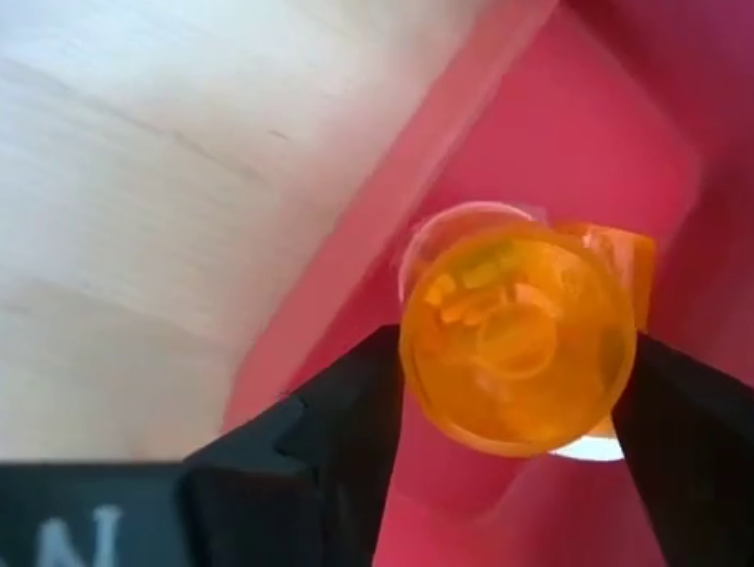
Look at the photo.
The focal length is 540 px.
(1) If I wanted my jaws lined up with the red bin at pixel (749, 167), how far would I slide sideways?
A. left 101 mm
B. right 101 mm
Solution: B. right 101 mm
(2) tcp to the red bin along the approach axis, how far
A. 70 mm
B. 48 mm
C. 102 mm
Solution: C. 102 mm
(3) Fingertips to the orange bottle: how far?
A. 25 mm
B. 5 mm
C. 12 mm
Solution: A. 25 mm
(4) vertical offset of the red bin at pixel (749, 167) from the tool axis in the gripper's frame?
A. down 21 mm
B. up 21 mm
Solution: B. up 21 mm
